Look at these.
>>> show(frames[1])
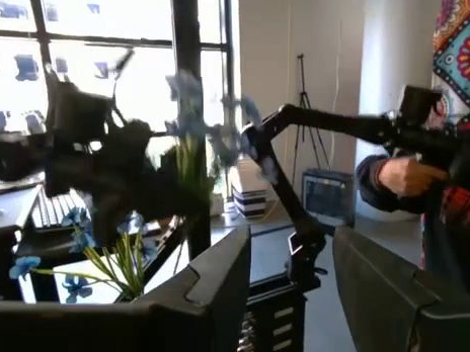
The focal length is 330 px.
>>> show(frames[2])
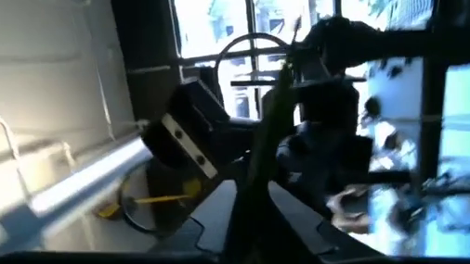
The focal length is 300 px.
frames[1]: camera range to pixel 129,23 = 3.1 m
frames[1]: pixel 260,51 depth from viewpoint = 3.3 m
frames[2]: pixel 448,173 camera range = 0.8 m
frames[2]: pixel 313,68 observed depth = 0.4 m
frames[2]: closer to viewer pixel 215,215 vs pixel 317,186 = Pixel 215,215
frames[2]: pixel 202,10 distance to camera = 3.2 m
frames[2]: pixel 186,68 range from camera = 3.2 m
